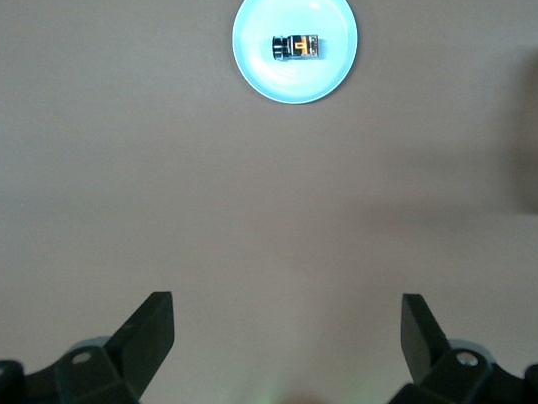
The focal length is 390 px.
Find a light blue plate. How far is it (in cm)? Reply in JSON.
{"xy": [290, 4], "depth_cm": 57.2}
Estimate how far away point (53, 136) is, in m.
0.633
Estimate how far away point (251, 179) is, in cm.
62.5
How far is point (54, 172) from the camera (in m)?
0.643
